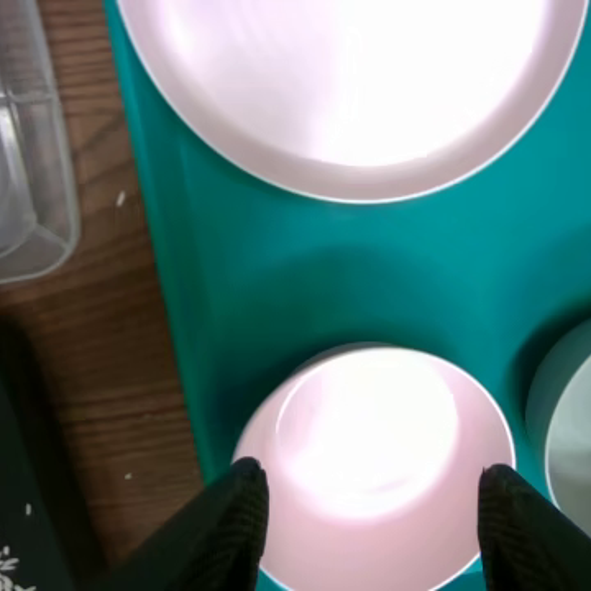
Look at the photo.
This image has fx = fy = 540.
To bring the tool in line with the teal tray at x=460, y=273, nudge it right.
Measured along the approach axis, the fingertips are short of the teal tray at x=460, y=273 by 166 millimeters.
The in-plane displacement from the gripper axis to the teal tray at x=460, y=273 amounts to 41 millimeters right and 31 millimeters down.
